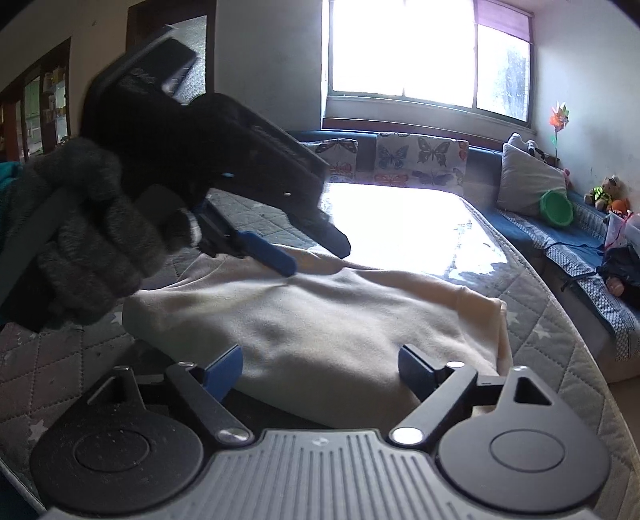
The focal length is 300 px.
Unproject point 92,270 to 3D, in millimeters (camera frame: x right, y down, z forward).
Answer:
(-107, -3, 109)

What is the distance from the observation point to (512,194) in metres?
1.614

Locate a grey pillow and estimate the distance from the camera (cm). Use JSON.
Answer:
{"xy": [528, 184], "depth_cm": 155.3}

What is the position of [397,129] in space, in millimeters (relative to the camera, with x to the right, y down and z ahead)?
(618, -1182, 2109)

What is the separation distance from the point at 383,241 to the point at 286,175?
10.02 inches

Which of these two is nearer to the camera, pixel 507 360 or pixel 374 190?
pixel 507 360

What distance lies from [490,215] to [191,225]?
1.818 meters

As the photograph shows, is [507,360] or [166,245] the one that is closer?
[166,245]

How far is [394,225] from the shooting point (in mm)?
429

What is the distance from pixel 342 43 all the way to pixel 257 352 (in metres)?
2.837

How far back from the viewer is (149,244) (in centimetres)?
12.6

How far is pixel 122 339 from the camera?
0.210m

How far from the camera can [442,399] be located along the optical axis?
69 mm

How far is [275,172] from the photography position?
143 millimetres

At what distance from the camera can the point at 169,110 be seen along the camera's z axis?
0.372 ft

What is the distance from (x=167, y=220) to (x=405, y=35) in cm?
293.3

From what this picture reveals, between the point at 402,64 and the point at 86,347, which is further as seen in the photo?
the point at 402,64

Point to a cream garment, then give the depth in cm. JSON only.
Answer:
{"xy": [340, 320], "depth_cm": 19.9}

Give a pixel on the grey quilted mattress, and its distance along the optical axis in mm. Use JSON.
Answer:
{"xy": [540, 332], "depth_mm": 219}

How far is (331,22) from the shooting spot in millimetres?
1908
